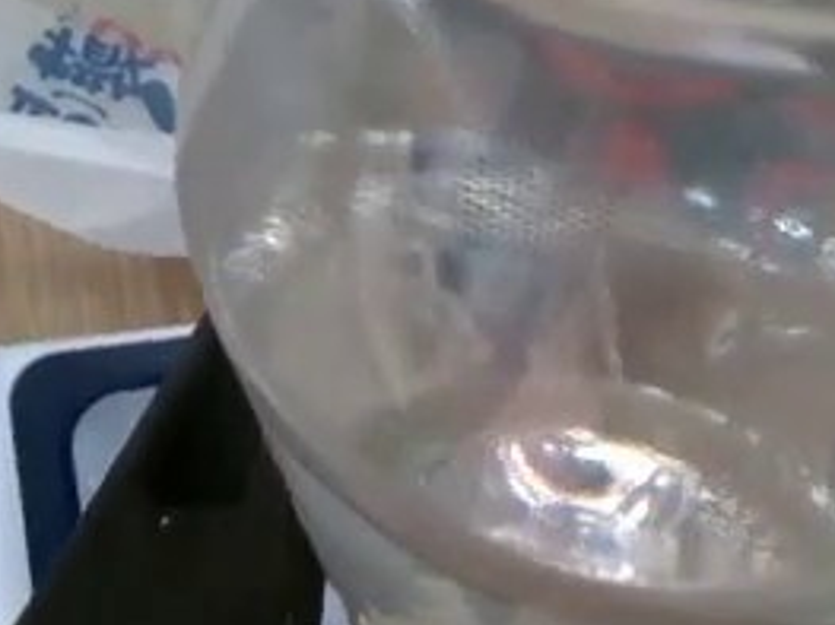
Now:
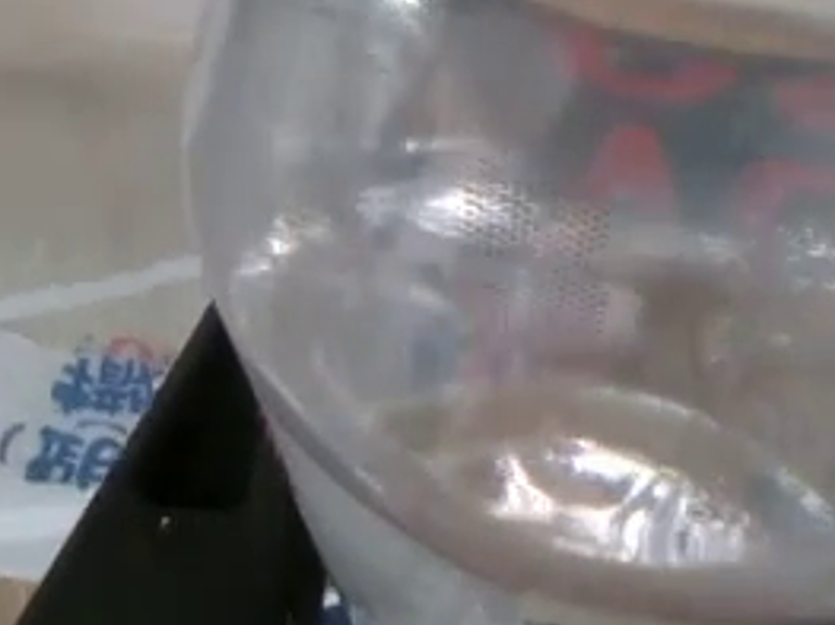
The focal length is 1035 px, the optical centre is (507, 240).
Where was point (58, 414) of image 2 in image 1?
[34, 76]
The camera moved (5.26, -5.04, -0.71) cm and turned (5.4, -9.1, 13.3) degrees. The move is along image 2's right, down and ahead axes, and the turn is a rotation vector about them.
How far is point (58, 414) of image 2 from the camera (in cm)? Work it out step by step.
Same point in image 1: (34, 76)
Lens distortion: small
Corrected for the turn = (34, 76) rotated by (-5.4, 9.1, -13.3) degrees = (210, 268)
Parallax in x = 210 - 58 = 152 px
Pixels from centre = 210 - 507 = -297 px
Depth = (focal length · move right - pixels from centre · move ahead) / parallax = (1035 · 5.26 - (-297) · (-0.71)) / 152 = (5444.1 - 210.87) / 152 = 5233.23 / 152 = 34.4 cm
